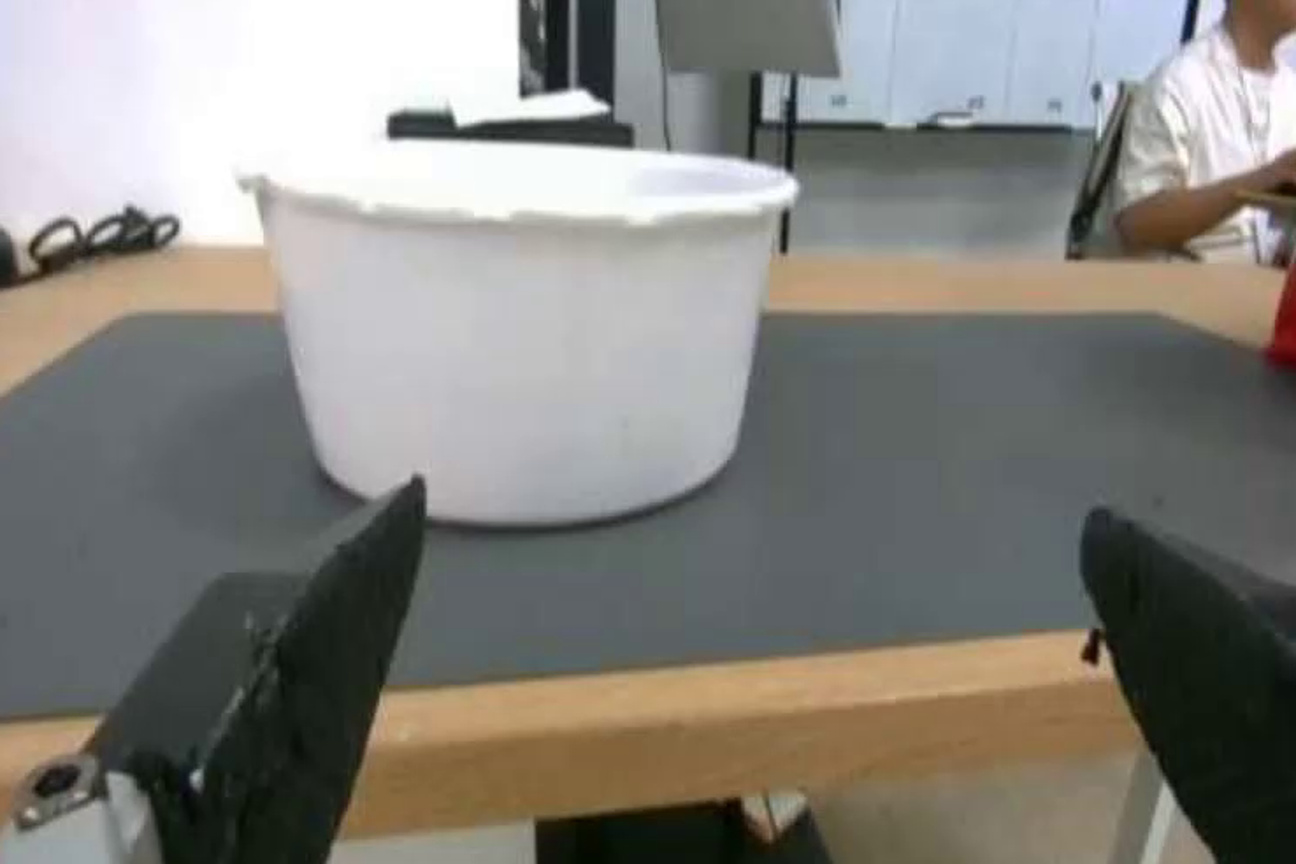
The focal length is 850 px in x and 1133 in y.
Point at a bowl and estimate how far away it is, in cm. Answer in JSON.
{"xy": [518, 331], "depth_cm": 29.8}
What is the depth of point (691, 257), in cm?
31.3
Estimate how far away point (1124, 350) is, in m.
0.609
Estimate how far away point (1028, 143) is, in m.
3.198
